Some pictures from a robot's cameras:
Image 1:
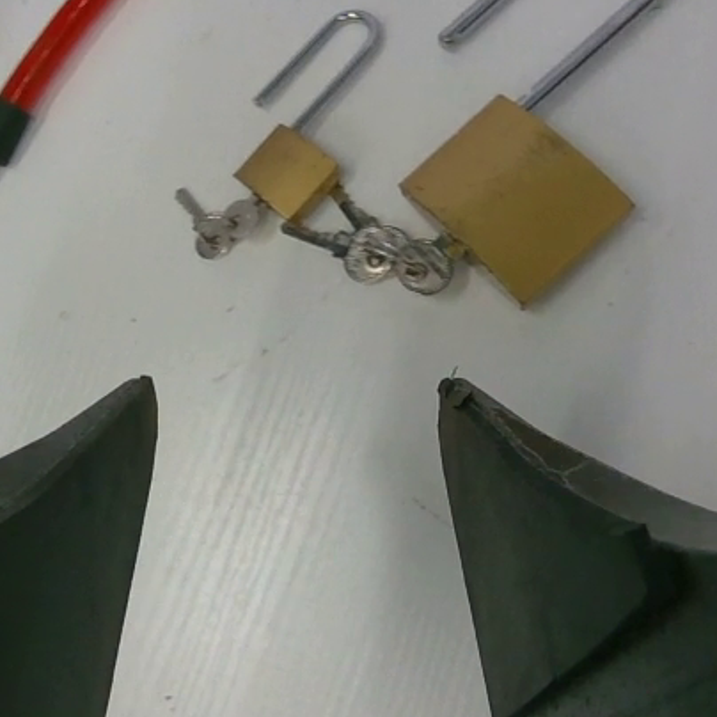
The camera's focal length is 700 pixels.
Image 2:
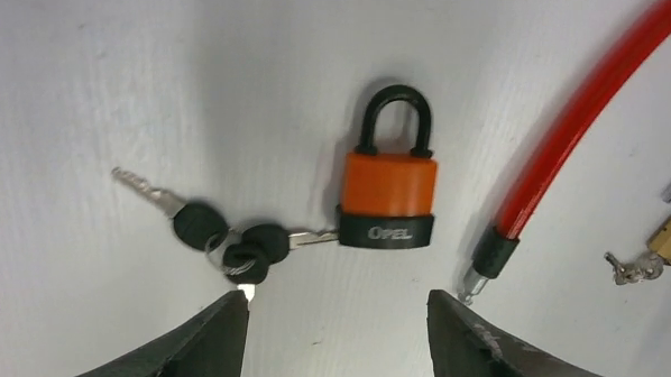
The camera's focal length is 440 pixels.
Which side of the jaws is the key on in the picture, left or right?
left
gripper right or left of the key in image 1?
right
